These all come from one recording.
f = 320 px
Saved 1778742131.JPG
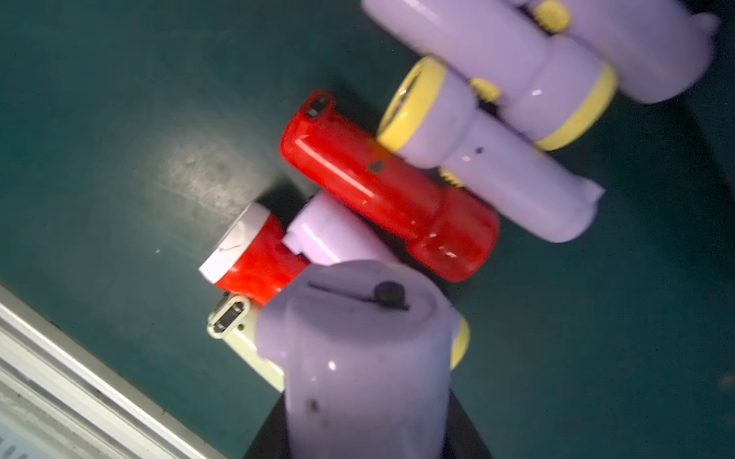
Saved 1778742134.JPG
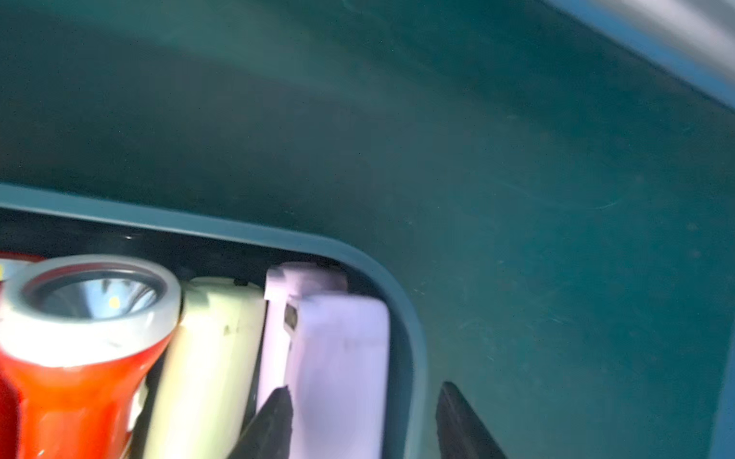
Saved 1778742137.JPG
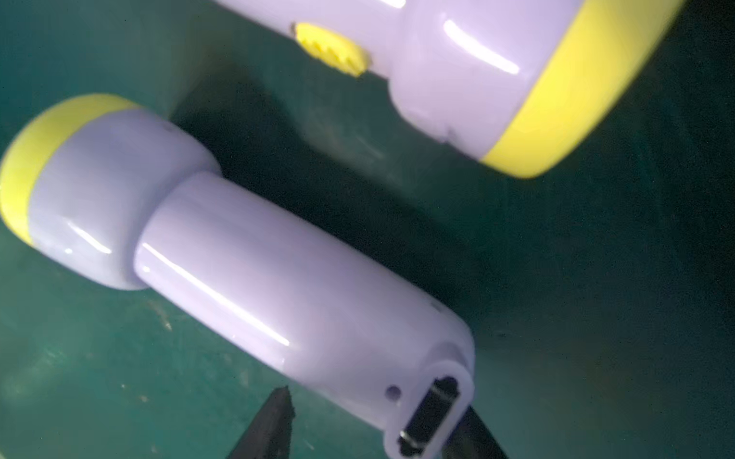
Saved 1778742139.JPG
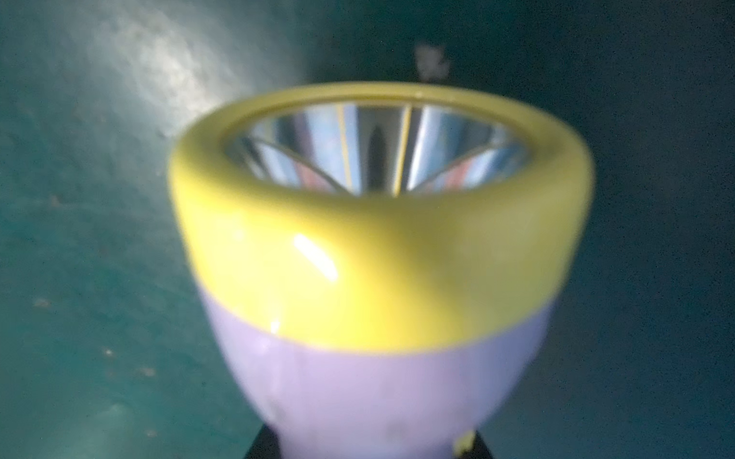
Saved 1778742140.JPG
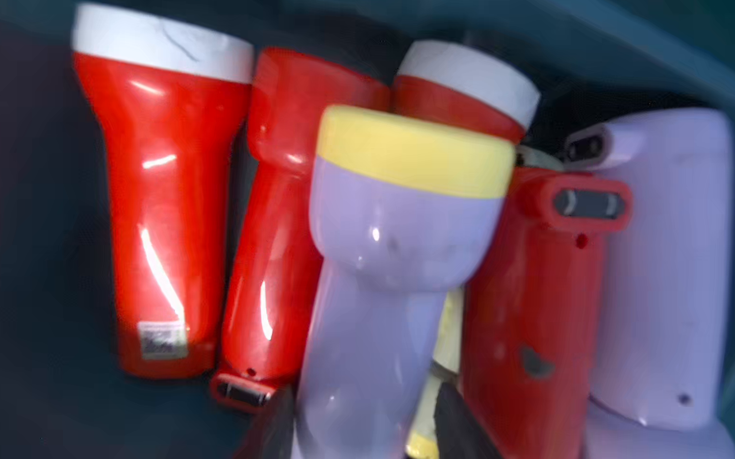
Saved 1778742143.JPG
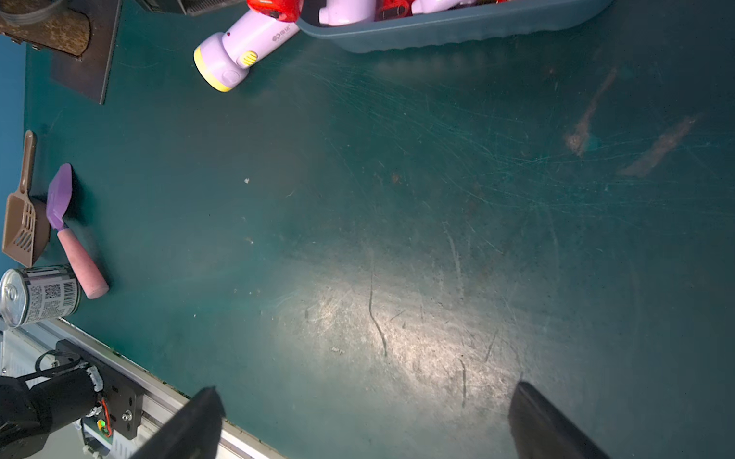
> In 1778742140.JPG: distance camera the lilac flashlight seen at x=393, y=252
About 0.074 m.
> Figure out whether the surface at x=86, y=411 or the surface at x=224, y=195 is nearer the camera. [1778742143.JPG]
The surface at x=224, y=195.
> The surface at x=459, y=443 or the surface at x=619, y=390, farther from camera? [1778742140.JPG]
The surface at x=619, y=390.
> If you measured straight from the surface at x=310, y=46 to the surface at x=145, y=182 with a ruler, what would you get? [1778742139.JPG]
About 0.046 m.
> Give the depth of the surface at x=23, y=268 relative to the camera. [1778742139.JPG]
About 0.081 m.
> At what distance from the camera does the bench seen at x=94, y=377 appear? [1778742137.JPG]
About 0.159 m.
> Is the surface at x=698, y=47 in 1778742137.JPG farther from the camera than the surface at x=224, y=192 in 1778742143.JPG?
No.
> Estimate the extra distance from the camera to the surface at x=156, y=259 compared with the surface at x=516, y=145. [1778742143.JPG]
About 0.153 m.
